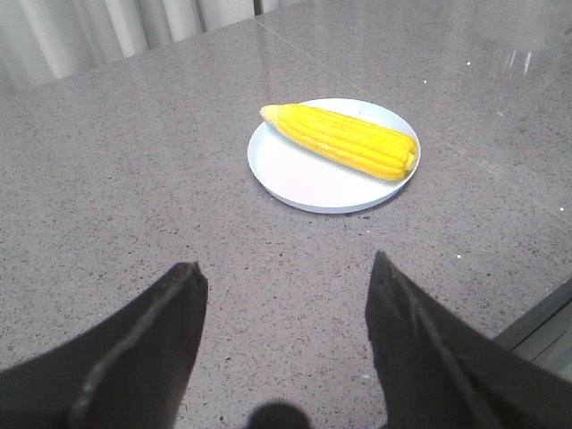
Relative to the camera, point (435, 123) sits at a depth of 516 millimeters.
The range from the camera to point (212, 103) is 587 millimeters.
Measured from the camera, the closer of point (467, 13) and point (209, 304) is point (209, 304).
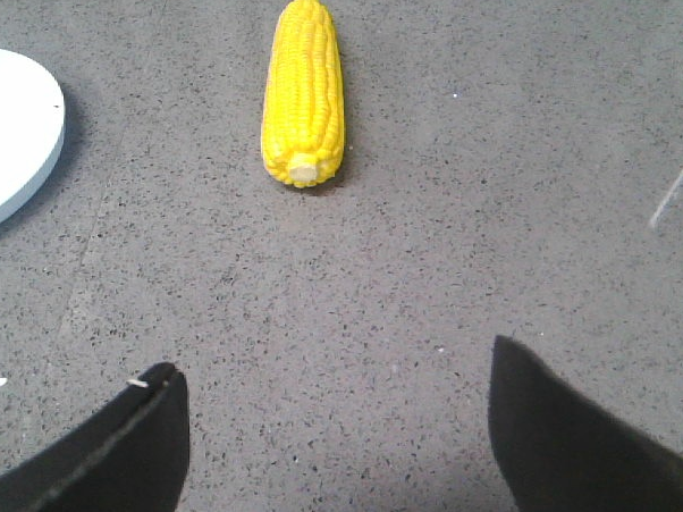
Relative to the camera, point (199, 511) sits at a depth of 245 millimeters.
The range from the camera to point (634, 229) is 328 millimeters.
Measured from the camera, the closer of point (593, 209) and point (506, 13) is point (593, 209).
